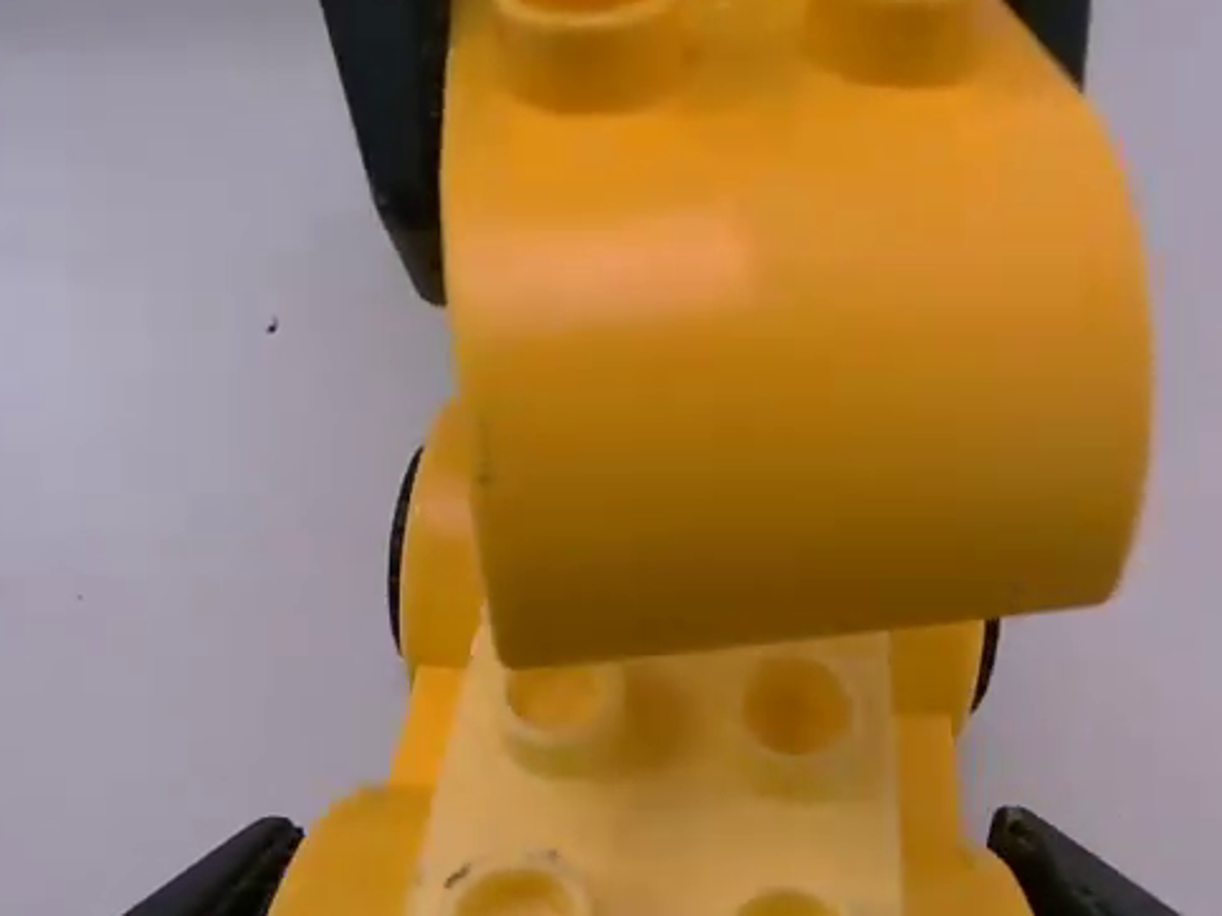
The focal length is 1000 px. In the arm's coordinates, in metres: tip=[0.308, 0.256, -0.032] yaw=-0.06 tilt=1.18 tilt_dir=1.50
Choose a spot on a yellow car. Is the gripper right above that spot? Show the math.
Yellow car: at (671, 902)
Where the gripper would land: (642, 868)
Gap right in the image ≈ 0.002 m
Gap up in the image ≈ -0.016 m
Image right, in the arm's axes = (cos(yaw), sin(yaw)) = (cos(-0.06), sin(-0.06)) = (0.998, -0.060)
Image up, in the arm's axes = (-sin(yaw), cos(yaw)) = (0.060, 0.998)
Move = gap right × image right + gap up × image up = 0.002 × (0.998, -0.060) + (-0.016) × (0.060, 0.998) = (0.001, -0.016) m
Goal = tip + move = (0.308, 0.256) + (0.001, -0.016) = (0.309, 0.240) m
Length of the move = √(0.001² + (-0.016)²) = 0.016 m
Lined up (within 0.02 m)? 0.016 < 0.02, so yes
